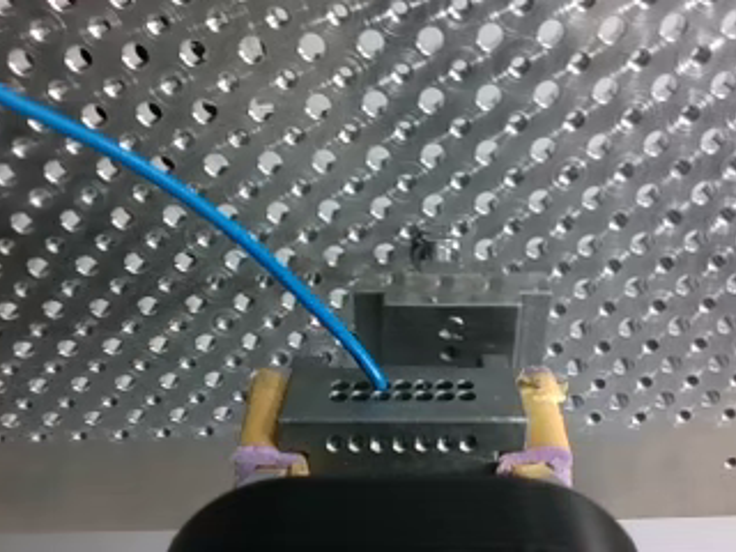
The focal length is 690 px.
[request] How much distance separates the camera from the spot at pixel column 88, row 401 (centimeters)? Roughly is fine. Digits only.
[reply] 32
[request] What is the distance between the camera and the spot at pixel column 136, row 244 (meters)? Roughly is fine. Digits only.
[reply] 0.28
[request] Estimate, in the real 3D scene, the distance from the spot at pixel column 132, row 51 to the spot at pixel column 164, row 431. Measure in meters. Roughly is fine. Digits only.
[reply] 0.17
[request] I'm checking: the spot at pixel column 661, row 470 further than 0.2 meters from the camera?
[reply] yes
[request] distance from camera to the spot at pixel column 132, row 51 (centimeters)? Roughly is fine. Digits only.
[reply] 24
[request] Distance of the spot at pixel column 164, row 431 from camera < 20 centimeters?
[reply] no
